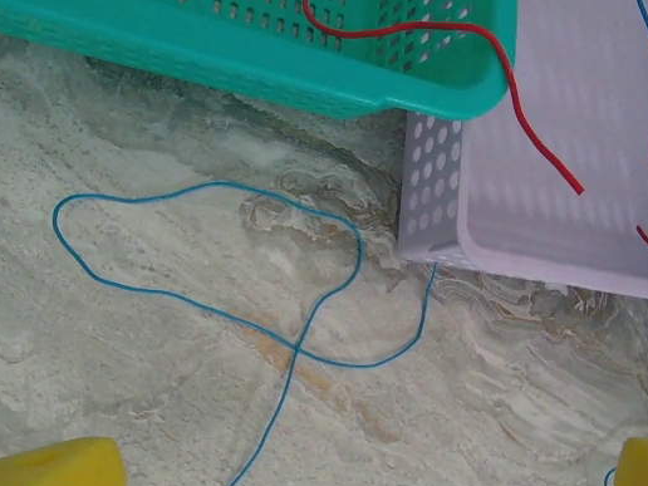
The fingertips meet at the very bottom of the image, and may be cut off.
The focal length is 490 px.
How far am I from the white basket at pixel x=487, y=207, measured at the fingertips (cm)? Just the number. 26.7
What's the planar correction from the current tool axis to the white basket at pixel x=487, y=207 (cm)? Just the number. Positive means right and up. 8.1, -2.7
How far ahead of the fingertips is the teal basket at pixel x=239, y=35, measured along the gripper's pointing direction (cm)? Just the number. 12.0
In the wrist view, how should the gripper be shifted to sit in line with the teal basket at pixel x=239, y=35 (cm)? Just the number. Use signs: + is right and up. -4.5, 7.5
